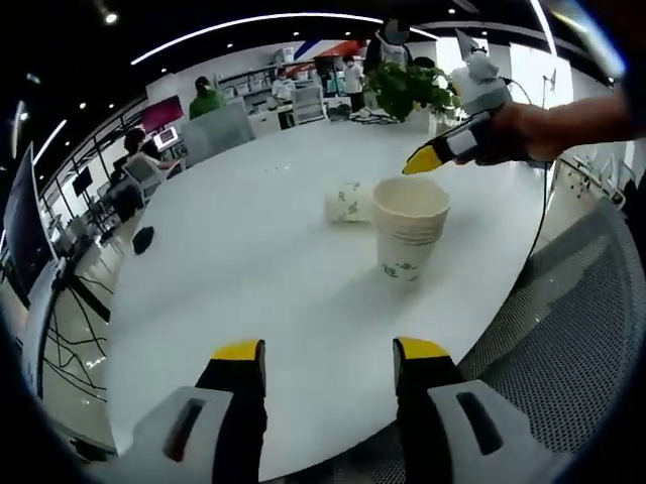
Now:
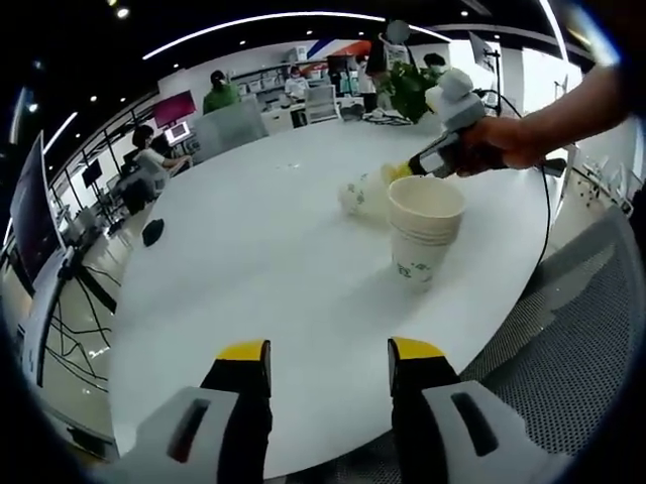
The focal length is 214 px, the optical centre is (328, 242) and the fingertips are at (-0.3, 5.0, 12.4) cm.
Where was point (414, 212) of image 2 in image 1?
[398, 213]
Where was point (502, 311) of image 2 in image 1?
[493, 306]
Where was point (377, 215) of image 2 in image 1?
[363, 220]
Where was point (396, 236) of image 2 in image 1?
[381, 238]
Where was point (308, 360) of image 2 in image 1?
[300, 361]
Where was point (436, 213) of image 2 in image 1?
[419, 212]
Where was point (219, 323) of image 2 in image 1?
[211, 325]
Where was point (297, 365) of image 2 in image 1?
[292, 368]
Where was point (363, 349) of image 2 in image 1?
[354, 350]
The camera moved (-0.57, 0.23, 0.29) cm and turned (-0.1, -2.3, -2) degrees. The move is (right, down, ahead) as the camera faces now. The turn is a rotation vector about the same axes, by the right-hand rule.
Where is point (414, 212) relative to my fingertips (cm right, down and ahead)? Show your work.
Match in image 1: (398, 213)
Lens distortion: small
Corrected for the turn = (398, 213) rotated by (0.1, 2.3, 2) degrees = (409, 215)
Shift in x = 409 - 414 = -5 px, too small to triangulate
Depth ≈ 15.5 cm
Right of the camera ≈ 6.7 cm
Down from the camera ≈ -2.3 cm
Offset = (right, down, depth) - fingertips = (6.7, -2.3, 15.5) - (-0.3, 5.0, 12.4) = (7.0, -7.3, 3.1) cm
Would the fingertips close on that exact spot? no
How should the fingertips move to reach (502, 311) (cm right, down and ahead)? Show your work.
Match in image 1: (493, 306)
Lens distortion: too large to triangulate
Depth ≈ 17.8 cm
Right of the camera ≈ 20.3 cm
Down from the camera ≈ 8.0 cm
Offset = (right, down, depth) - fingertips = (20.3, 8.0, 17.8) - (-0.3, 5.0, 12.4) = (20.6, 3.0, 5.4) cm
Would the fingertips close on that exact spot? no
